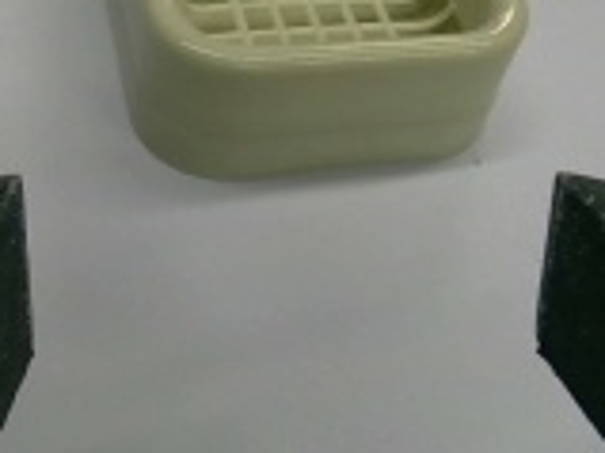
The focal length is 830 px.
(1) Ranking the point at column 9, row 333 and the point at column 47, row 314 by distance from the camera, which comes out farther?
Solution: The point at column 47, row 314
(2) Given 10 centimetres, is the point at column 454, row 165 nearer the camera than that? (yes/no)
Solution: No
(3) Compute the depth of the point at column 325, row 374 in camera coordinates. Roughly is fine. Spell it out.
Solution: Sixteen centimetres
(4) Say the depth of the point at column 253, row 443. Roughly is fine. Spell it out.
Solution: Fifteen centimetres
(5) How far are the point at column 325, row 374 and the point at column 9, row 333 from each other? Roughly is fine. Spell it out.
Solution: Eight centimetres
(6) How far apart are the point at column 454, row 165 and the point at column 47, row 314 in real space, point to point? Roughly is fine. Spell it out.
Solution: Ten centimetres
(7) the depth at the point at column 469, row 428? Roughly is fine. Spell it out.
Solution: Sixteen centimetres
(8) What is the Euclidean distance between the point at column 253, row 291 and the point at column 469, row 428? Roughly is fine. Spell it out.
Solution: Five centimetres
